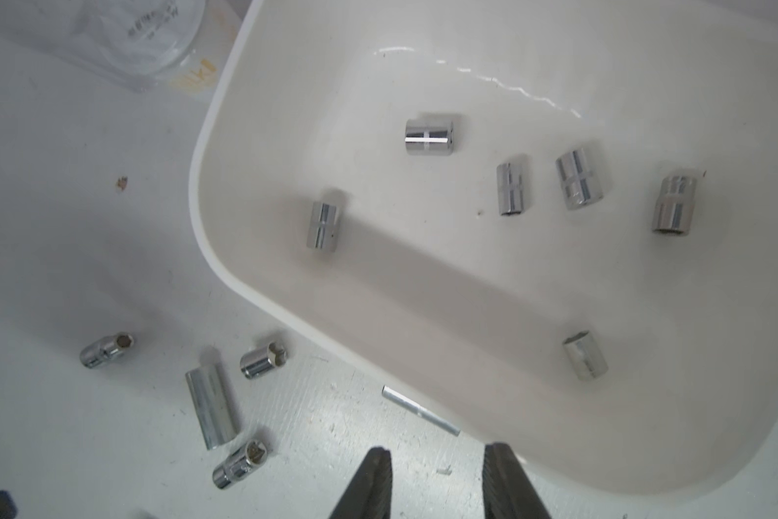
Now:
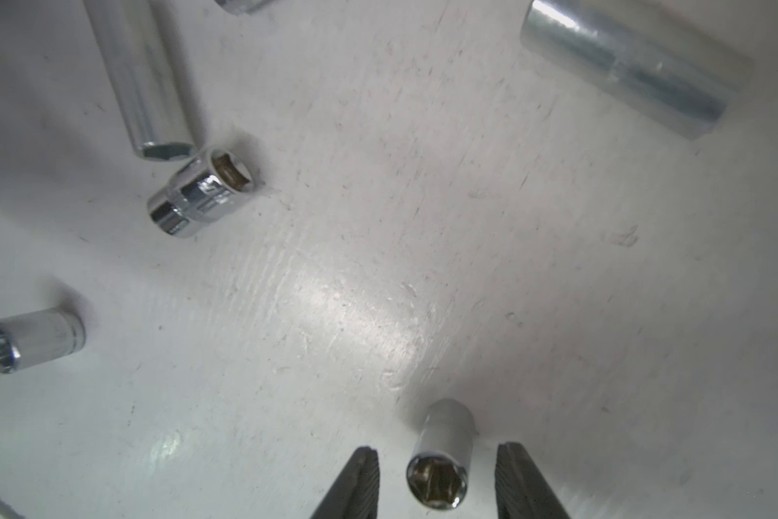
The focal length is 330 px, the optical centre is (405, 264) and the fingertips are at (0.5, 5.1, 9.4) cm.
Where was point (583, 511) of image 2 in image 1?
out of view
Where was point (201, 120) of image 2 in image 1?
[239, 419]
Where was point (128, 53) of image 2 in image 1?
[204, 400]
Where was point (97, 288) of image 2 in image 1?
[169, 514]
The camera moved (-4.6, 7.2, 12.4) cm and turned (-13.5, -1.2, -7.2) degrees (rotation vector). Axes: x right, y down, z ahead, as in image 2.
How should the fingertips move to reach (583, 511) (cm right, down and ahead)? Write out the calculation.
Same point in image 1: out of view, so can't triangulate
Depth ~ 10.2 cm
Right of the camera ~ 5.5 cm
Down from the camera ~ 7.1 cm
Offset = (right, down, depth) - fingertips = (5.5, 7.1, 10.2) - (0.5, 5.1, 9.4) = (5.0, 2.0, 0.8) cm
Between the fingers? no
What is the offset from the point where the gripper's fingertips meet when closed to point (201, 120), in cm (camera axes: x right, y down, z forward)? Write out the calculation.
Same point in image 1: (239, 419)
Lens distortion: small, but non-square pixels can throw off triangulation
Depth ~ 11.0 cm
Right of the camera ~ -6.8 cm
Down from the camera ~ -4.5 cm
Offset = (right, down, depth) - fingertips = (-6.8, -4.5, 11.0) - (0.5, 5.1, 9.4) = (-7.3, -9.6, 1.6) cm
Between the fingers? no
